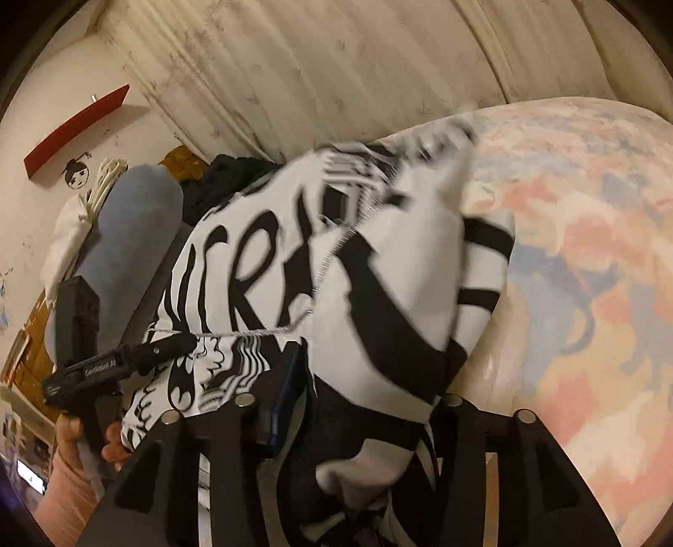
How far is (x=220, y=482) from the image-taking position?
4.3 centimetres

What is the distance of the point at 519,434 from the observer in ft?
0.181

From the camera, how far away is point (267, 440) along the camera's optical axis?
0.063 m

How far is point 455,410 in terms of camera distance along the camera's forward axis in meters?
0.073

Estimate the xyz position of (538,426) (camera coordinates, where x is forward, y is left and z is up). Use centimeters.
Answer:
(5.6, -6.3, -4.5)

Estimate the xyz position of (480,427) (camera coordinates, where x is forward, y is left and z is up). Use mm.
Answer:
(62, -43, -43)

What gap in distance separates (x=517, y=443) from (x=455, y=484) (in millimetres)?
27

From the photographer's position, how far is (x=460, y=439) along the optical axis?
0.059 meters

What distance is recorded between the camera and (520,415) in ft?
0.208

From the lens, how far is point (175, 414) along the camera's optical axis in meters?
0.064

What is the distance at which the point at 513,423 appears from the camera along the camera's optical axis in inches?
2.45
